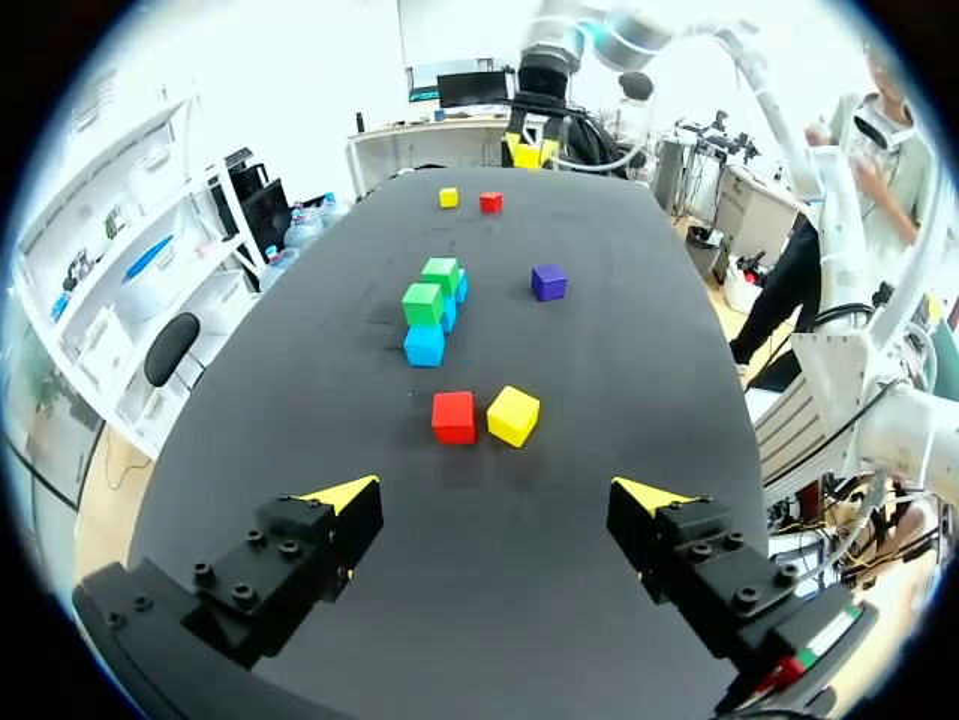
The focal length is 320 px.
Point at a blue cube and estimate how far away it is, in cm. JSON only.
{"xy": [424, 345], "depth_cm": 28.1}
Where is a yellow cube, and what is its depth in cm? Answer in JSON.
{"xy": [511, 416], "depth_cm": 22.9}
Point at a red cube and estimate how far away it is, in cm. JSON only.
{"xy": [454, 423], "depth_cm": 22.8}
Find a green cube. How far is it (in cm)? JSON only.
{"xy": [424, 296], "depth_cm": 27.7}
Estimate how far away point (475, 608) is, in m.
0.167
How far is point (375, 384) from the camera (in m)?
0.289
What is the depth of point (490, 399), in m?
0.275
